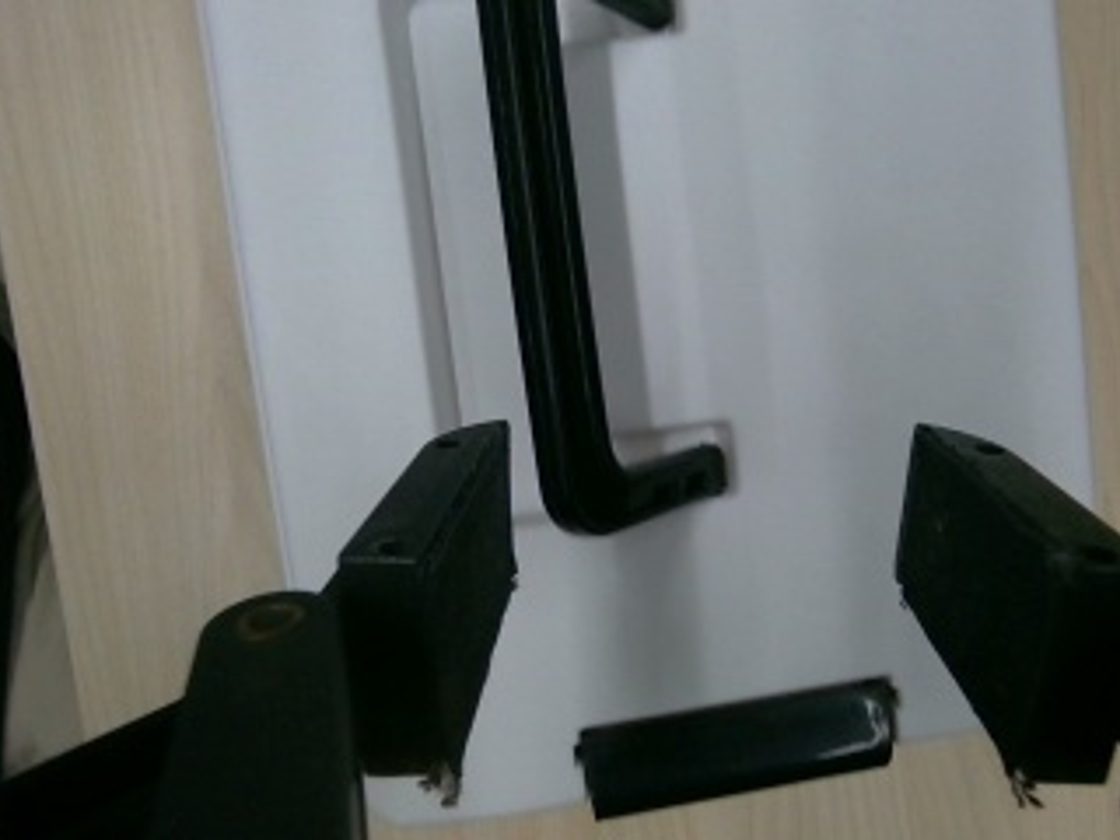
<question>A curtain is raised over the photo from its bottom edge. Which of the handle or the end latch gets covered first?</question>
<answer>the end latch</answer>
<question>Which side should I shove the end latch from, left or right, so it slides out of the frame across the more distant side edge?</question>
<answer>right</answer>
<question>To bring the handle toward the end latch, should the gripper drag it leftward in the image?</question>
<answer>no</answer>
